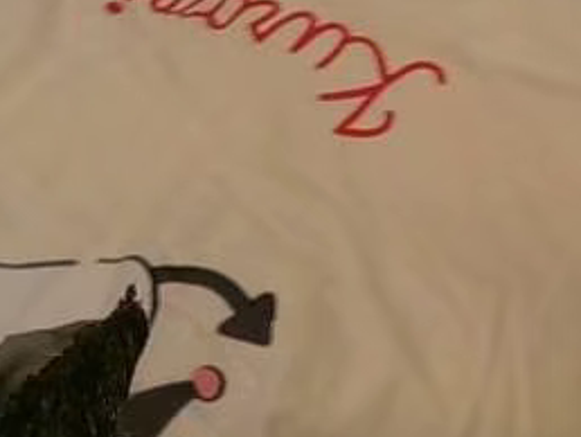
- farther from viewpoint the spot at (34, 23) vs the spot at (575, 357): spot at (34, 23)
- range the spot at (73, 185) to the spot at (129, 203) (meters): 0.02
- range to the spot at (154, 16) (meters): 0.36
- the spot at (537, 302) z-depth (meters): 0.30
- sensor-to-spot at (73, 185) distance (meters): 0.32
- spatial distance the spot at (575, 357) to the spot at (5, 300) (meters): 0.19
